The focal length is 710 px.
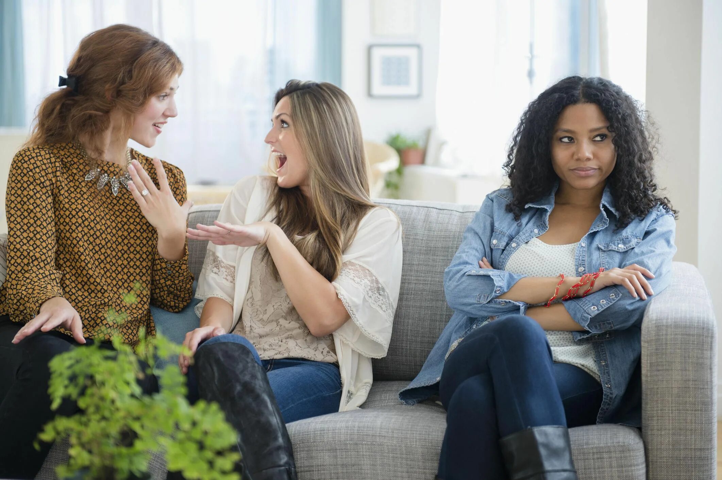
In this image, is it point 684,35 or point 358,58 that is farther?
point 358,58

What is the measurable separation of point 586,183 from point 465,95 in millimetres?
3805

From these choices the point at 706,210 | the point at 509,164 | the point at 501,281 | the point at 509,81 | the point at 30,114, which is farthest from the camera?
the point at 30,114

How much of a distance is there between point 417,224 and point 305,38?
473 centimetres

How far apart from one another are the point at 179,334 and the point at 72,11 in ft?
17.0

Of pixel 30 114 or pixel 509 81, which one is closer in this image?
pixel 509 81

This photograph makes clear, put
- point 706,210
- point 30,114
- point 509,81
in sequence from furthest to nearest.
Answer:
1. point 30,114
2. point 509,81
3. point 706,210

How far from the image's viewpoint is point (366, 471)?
145 cm

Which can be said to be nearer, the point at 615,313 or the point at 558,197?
the point at 615,313

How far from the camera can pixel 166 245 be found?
1784 mm

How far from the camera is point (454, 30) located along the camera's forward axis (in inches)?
221

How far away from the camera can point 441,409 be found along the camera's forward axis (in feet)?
5.41

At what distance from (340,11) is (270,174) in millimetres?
4708

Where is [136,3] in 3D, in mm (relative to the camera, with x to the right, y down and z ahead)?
(-1937, -2035, 6125)

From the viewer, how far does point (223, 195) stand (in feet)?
15.4

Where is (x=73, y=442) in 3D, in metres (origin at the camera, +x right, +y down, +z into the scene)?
(-0.32, 0.23, 0.80)

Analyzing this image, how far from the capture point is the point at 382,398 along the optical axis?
5.75ft

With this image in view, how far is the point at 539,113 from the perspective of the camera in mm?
1776

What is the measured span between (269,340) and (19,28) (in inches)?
218

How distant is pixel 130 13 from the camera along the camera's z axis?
614 cm

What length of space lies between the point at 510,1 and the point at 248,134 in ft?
8.57

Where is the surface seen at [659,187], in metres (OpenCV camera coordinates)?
(1.14, -0.20, 2.72)

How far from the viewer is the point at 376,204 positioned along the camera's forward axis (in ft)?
6.31
